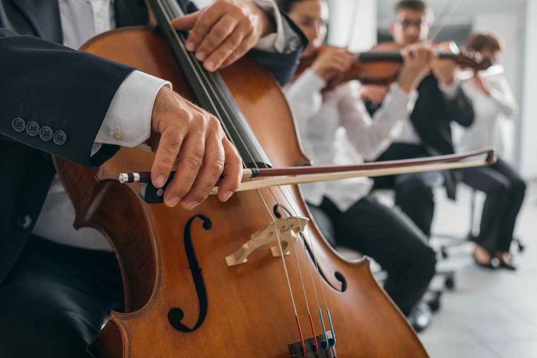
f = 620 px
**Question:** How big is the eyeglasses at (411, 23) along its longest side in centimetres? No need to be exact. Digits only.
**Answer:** 12

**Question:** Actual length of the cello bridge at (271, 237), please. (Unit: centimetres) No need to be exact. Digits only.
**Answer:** 11

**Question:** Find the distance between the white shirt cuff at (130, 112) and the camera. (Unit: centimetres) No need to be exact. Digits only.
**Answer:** 65

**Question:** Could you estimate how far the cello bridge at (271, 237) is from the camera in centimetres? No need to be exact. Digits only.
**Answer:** 70

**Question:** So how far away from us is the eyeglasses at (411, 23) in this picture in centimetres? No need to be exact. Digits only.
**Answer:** 209

